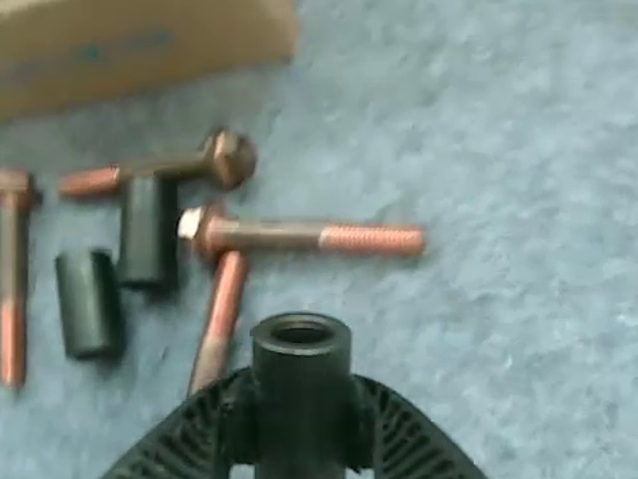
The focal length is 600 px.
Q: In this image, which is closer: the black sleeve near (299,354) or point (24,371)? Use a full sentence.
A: From the camera's viewpoint, the closer of the black sleeve near (299,354) and point (24,371) is the black sleeve near (299,354).
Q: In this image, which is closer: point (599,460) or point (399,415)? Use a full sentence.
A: From the camera's viewpoint, the closer of point (599,460) and point (399,415) is point (399,415).
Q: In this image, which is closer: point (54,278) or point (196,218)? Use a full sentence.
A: From the camera's viewpoint, the closer of point (54,278) and point (196,218) is point (196,218).
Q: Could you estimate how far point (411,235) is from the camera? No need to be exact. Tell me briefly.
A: From the lens, point (411,235) is about 7in away.
